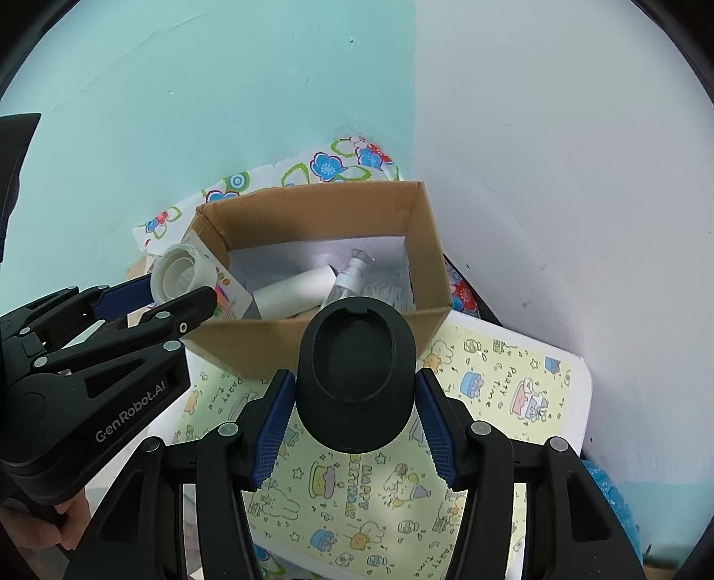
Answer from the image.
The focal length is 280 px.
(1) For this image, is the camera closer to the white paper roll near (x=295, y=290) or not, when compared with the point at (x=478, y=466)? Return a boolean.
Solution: false
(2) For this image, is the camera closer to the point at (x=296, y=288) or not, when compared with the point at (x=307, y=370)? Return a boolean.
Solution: false
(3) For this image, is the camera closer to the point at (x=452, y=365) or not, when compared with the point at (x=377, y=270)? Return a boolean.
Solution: true
